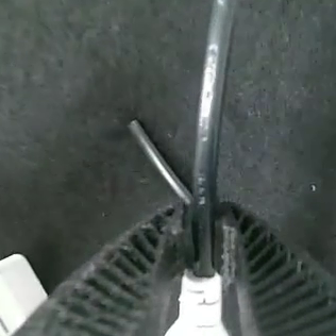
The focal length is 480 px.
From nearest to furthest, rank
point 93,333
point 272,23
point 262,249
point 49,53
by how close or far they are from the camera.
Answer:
point 93,333 < point 262,249 < point 272,23 < point 49,53

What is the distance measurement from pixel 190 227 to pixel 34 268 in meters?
0.098

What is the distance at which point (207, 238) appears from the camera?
4.94 inches

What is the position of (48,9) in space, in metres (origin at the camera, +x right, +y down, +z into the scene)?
(-0.041, -0.055, 0.172)

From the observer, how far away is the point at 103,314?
9.4 centimetres

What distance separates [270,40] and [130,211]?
8.1cm

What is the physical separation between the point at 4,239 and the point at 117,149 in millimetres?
60

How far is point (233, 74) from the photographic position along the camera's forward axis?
0.163 m

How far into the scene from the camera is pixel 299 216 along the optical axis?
17.0 centimetres

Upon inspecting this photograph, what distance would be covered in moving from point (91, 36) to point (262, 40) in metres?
0.059

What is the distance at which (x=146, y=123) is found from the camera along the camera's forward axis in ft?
0.573

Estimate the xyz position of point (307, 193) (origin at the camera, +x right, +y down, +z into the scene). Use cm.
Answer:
(4.9, 0.9, 16.7)

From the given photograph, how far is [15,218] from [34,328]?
0.111 meters

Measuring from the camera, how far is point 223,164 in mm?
172

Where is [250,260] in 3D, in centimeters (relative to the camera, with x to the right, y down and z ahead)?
(1.8, 2.1, 10.7)

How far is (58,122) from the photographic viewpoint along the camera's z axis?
0.182m

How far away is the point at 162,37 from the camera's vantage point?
6.50 inches

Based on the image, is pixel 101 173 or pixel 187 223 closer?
pixel 187 223

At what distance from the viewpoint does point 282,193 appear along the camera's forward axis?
0.170 metres

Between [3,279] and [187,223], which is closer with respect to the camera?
[187,223]

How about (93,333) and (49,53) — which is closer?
(93,333)

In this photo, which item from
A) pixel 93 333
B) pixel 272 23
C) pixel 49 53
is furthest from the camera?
pixel 49 53
